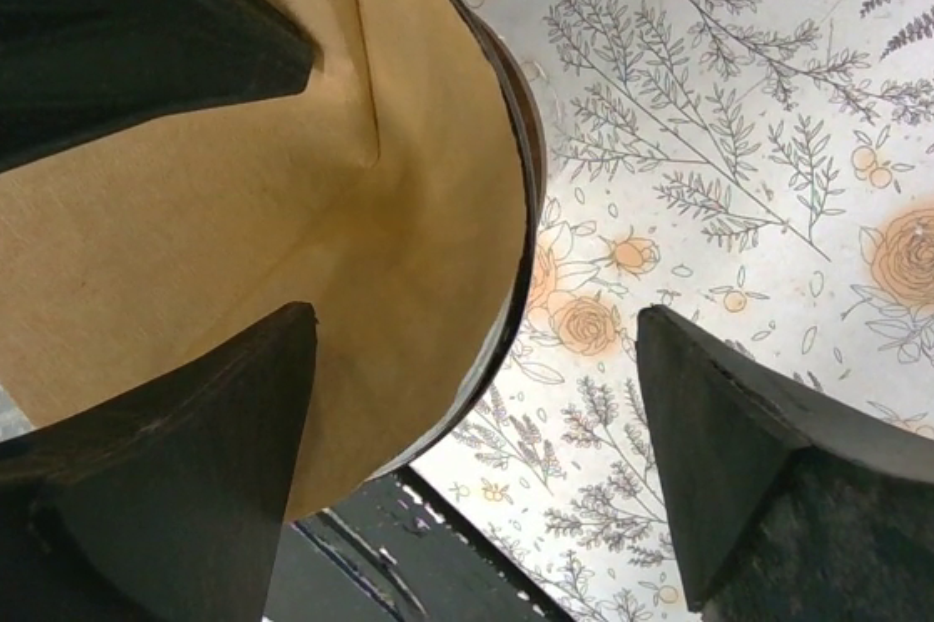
The side offset from the fingertips to the brown coffee filter seen at x=177, y=229 works out to 0.06 m to the left.
